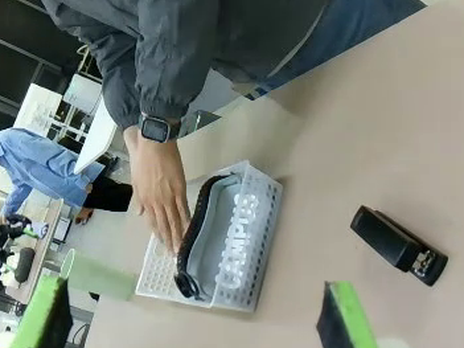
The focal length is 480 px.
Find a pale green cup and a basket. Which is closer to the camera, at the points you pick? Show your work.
Pale green cup: pixel (87, 274), depth ≈ 99.4 cm
Basket: pixel (251, 211), depth ≈ 67.3 cm
Comparison: 67.3 < 99.4
Closer to the camera: basket
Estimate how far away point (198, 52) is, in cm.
60.9
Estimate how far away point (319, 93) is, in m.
0.70
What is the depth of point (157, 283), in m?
0.86
